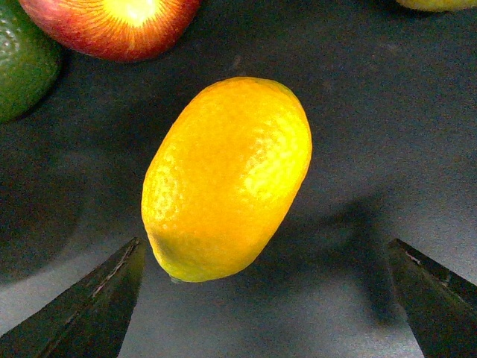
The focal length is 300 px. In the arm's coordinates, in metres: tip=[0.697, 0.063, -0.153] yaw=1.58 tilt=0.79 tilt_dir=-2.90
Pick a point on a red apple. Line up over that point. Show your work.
Red apple: pixel (112, 25)
Where the gripper would land: (262, 249)
Error right in the picture ≈ -0.051 m
Error up in the picture ≈ 0.078 m
Picture right, in the arm's axes = (cos(yaw), sin(yaw)) = (cos(1.58), sin(1.58)) = (-0.009, 1.000)
Picture up, in the arm's axes = (-sin(yaw), cos(yaw)) = (-1.000, -0.009)
Move = error right × picture right + error up × picture up = -0.051 × (-0.009, 1.000) + 0.078 × (-1.000, -0.009) = (-0.078, -0.052) m
Target = tip + move = (0.697, 0.063) + (-0.078, -0.052) = (0.619, 0.011) m
Distance to move = √((-0.078)² + (-0.052)²) = 0.094 m
Lined up to begin with (within 0.02 m)? 0.094 ≥ 0.02, so no
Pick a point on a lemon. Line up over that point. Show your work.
Lemon: pixel (227, 180)
Where the gripper would land: (262, 249)
Error right in the picture ≈ -0.009 m
Error up in the picture ≈ 0.020 m
Picture right, in the arm's axes = (cos(yaw), sin(yaw)) = (cos(1.58), sin(1.58)) = (-0.009, 1.000)
Picture up, in the arm's axes = (-sin(yaw), cos(yaw)) = (-1.000, -0.009)
Move = error right × picture right + error up × picture up = -0.009 × (-0.009, 1.000) + 0.020 × (-1.000, -0.009) = (-0.020, -0.009) m
Target = tip + move = (0.697, 0.063) + (-0.020, -0.009) = (0.677, 0.054) m
Distance to move = √((-0.020)² + (-0.009)²) = 0.022 m
Lined up to begin with (within 0.02 m)? 0.022 ≥ 0.02, so no
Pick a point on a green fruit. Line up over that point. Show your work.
Green fruit: pixel (22, 67)
Where the gripper would land: (262, 249)
Error right in the picture ≈ -0.101 m
Error up in the picture ≈ 0.075 m
Picture right, in the arm's axes = (cos(yaw), sin(yaw)) = (cos(1.58), sin(1.58)) = (-0.009, 1.000)
Picture up, in the arm's axes = (-sin(yaw), cos(yaw)) = (-1.000, -0.009)
Move = error right × picture right + error up × picture up = -0.101 × (-0.009, 1.000) + 0.075 × (-1.000, -0.009) = (-0.074, -0.102) m
Target = tip + move = (0.697, 0.063) + (-0.074, -0.102) = (0.623, -0.039) m
Distance to move = √((-0.074)² + (-0.102)²) = 0.126 m
Lined up to begin with (within 0.02 m)? 0.126 ≥ 0.02, so no
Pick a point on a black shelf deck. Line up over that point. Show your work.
Black shelf deck: pixel (358, 112)
Where the gripper would land: (262, 249)
Error right in the picture ≈ 0.040 m
Error up in the picture ≈ 0.062 m
Picture right, in the arm's axes = (cos(yaw), sin(yaw)) = (cos(1.58), sin(1.58)) = (-0.009, 1.000)
Picture up, in the arm's axes = (-sin(yaw), cos(yaw)) = (-1.000, -0.009)
Move = error right × picture right + error up × picture up = 0.040 × (-0.009, 1.000) + 0.062 × (-1.000, -0.009) = (-0.062, 0.039) m
Target = tip + move = (0.697, 0.063) + (-0.062, 0.039) = (0.635, 0.102) m
Distance to move = √((-0.062)² + 0.039²) = 0.073 m
Lined up to begin with (within 0.02 m)? 0.073 ≥ 0.02, so no
